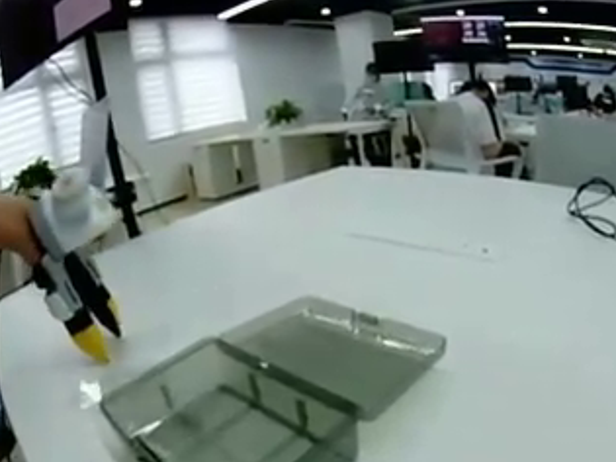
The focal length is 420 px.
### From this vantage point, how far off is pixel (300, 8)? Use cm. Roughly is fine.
579cm

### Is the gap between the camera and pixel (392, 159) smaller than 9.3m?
yes

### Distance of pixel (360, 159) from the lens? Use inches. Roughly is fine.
167in

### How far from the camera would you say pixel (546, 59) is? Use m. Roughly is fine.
5.61m

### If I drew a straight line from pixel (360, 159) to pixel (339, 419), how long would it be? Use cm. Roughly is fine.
411cm

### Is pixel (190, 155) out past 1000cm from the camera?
no

